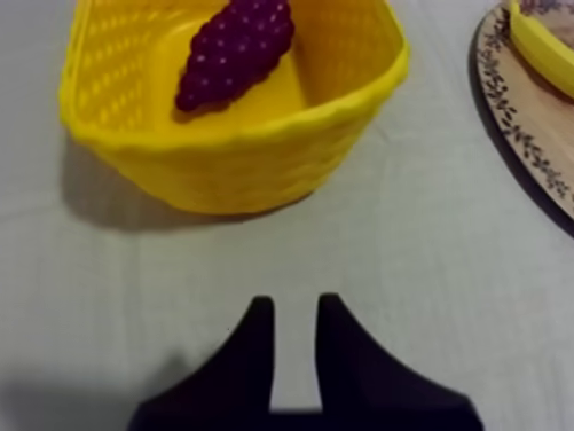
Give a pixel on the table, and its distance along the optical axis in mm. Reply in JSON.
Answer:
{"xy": [473, 298], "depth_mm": 281}

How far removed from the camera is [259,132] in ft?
0.650

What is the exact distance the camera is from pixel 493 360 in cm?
26.2

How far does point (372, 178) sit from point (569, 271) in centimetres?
17.2

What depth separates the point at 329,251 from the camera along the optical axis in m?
0.295

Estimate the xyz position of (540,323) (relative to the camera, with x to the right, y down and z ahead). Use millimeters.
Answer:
(180, 77, 271)

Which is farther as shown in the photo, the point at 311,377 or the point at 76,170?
the point at 76,170

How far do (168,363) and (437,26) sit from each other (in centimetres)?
37.7

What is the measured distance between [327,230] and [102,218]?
162 millimetres

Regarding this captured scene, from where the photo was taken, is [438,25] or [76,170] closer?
[76,170]

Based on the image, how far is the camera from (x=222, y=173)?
22.7 cm

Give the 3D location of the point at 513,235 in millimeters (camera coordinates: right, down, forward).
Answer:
(169, 15, 300)

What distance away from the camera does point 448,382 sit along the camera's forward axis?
0.840 ft

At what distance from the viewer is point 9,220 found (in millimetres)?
303

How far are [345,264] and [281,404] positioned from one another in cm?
10.0

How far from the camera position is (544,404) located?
247mm

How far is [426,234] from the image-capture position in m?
0.300

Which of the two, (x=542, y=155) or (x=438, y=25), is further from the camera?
(x=438, y=25)
